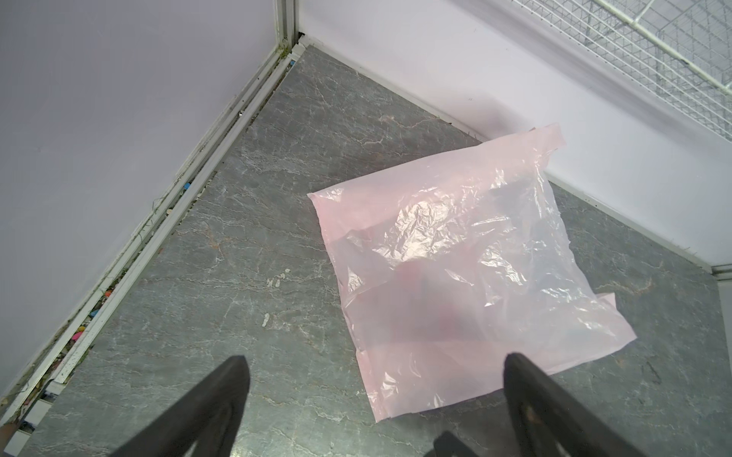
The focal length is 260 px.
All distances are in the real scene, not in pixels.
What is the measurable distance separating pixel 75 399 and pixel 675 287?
1.076 m

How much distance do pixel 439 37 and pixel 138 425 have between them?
2.241 ft

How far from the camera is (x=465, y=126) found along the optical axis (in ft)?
1.879

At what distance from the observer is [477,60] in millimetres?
470

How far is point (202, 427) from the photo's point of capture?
69 mm

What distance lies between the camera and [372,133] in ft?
1.634

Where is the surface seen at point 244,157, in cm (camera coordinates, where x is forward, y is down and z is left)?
(42.1, -10.5, 20.5)

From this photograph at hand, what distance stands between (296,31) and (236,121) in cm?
23.5

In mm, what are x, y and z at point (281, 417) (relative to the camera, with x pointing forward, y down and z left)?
(333, 232, 114)

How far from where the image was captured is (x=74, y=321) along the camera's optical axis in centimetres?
31.3

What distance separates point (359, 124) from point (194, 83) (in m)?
0.268

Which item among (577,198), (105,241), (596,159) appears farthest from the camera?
(577,198)

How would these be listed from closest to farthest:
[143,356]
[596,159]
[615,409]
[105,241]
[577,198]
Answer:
[143,356], [105,241], [615,409], [596,159], [577,198]

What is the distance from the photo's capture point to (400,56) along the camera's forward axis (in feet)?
1.681

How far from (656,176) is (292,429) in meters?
0.796

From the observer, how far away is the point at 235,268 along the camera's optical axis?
370 millimetres

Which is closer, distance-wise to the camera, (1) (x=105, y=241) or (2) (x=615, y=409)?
(1) (x=105, y=241)

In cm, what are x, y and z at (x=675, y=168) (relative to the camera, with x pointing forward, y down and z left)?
(50.2, -10.5, -59.9)

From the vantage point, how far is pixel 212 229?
0.378 metres

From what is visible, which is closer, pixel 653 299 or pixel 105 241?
pixel 105 241

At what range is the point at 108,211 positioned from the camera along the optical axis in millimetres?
335

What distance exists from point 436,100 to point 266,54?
0.362m

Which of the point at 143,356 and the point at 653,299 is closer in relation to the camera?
the point at 143,356
